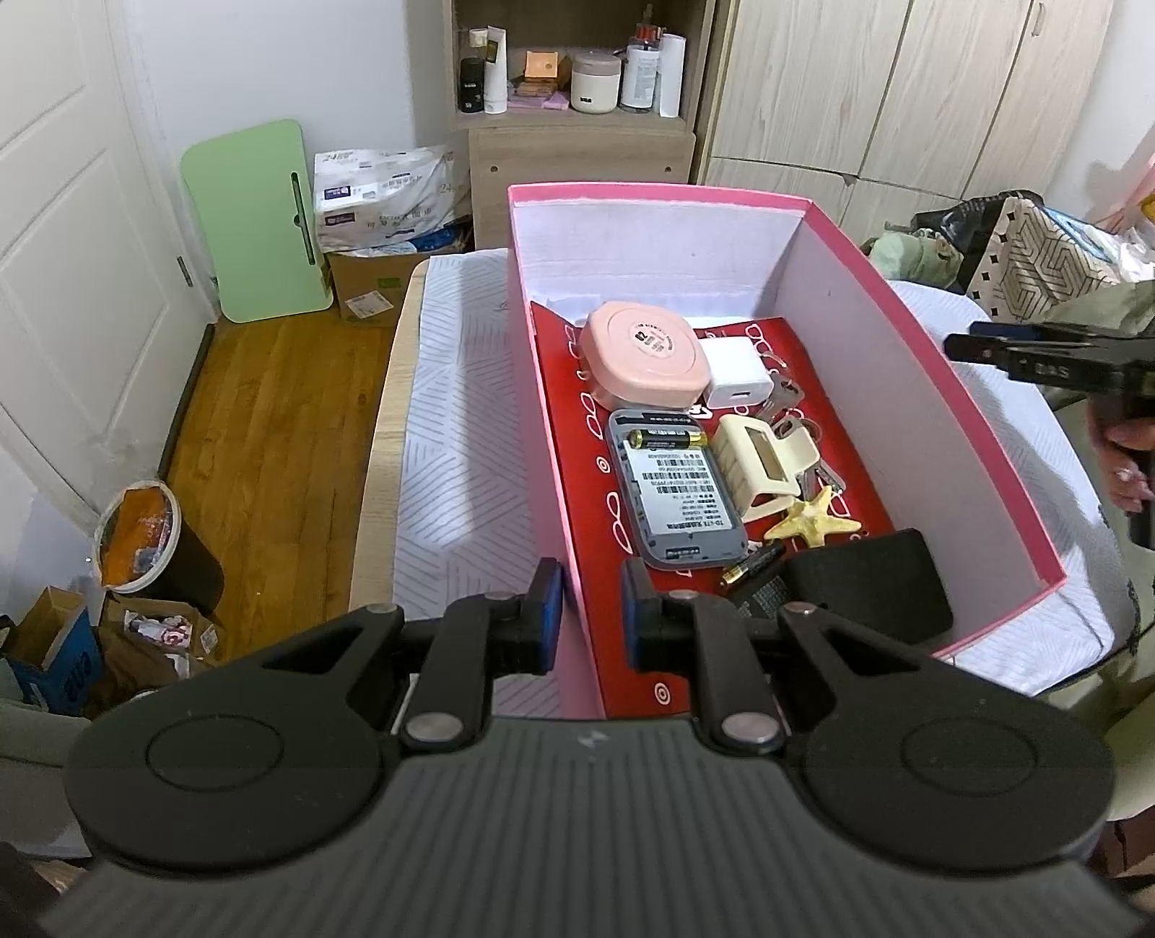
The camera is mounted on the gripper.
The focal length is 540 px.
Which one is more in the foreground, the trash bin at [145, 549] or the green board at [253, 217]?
the trash bin
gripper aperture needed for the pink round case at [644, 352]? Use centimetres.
7.9 cm
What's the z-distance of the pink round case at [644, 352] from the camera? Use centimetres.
31.8 cm
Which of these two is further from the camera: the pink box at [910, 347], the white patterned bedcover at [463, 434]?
the white patterned bedcover
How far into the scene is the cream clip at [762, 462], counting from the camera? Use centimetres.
29.3 cm
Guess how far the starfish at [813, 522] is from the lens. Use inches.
10.8 in
